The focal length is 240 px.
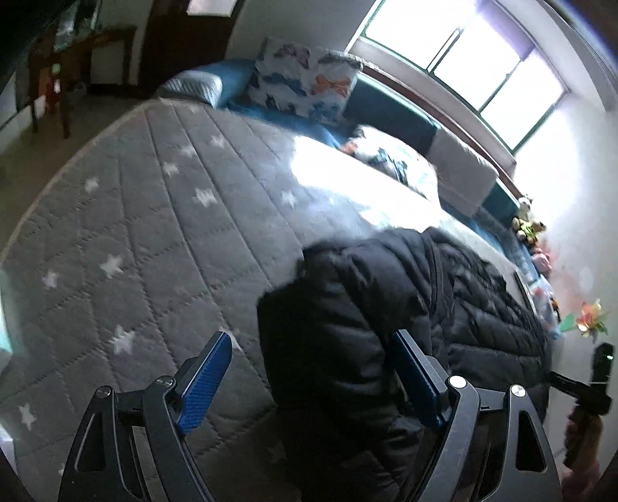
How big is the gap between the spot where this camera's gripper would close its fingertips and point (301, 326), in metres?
0.005

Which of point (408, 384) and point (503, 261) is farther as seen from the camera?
point (503, 261)

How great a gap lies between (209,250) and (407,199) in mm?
423

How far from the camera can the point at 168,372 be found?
16.5cm

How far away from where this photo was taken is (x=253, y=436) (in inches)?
6.41

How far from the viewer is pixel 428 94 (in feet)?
5.59

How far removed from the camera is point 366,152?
114.6 centimetres

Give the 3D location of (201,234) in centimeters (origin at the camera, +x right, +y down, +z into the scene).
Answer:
(-11.7, -3.3, 23.8)

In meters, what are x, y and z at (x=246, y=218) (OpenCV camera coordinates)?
(-0.074, -0.054, 0.269)

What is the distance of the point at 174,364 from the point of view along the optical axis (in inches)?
6.72

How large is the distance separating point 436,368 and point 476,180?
80.17 inches

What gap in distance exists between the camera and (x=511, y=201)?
1.60m

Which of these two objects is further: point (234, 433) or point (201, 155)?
point (201, 155)

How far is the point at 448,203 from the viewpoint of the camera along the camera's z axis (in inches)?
63.76

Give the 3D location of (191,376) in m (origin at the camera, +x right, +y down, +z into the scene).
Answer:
(-0.044, 0.041, 0.075)

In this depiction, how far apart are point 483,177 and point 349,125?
1149 mm

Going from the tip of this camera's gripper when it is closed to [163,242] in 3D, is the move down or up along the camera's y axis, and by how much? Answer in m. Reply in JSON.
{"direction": "up", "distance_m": 0.059}

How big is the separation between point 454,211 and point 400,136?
27.65 inches

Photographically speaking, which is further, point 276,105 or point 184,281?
point 276,105

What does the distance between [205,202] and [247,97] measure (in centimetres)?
147.0

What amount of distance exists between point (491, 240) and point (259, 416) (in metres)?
2.27

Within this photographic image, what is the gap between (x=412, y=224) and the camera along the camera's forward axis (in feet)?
1.42

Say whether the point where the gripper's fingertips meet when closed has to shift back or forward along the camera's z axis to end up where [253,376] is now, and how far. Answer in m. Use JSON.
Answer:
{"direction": "forward", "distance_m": 0.060}

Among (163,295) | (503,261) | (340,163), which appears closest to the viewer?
(163,295)

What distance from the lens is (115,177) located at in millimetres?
224

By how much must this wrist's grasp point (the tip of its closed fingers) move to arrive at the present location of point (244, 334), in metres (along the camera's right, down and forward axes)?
(-0.059, 0.028, 0.077)

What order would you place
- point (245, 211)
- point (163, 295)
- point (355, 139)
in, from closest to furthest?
point (163, 295), point (245, 211), point (355, 139)
